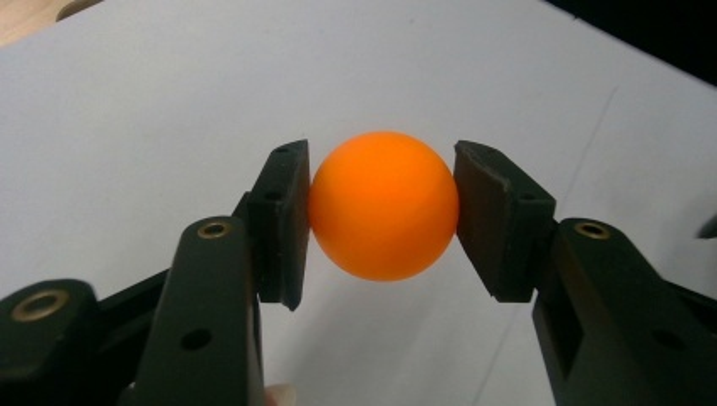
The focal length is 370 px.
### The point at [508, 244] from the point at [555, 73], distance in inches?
Estimated: 9.4 inches.

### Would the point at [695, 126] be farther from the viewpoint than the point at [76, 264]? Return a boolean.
True

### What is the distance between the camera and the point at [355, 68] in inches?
It's about 9.3 inches away.

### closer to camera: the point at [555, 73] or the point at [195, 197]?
The point at [195, 197] is closer to the camera.

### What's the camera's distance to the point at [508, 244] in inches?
It's 3.3 inches away.

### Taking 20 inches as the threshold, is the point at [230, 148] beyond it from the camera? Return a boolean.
False

